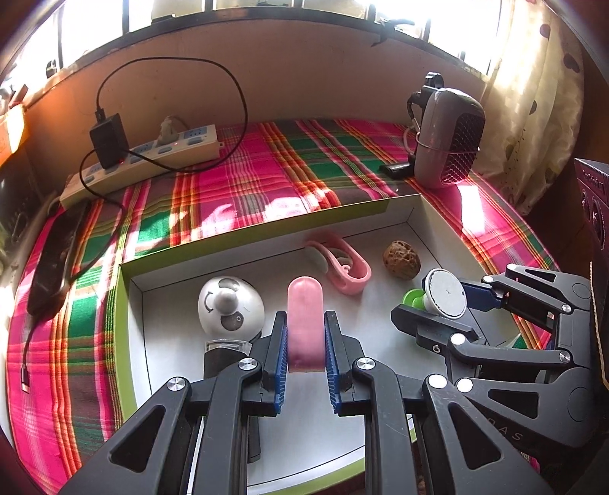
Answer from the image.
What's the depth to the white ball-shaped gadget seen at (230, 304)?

12.3 cm

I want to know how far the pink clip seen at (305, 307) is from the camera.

11.1 cm

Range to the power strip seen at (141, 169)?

22.6 cm

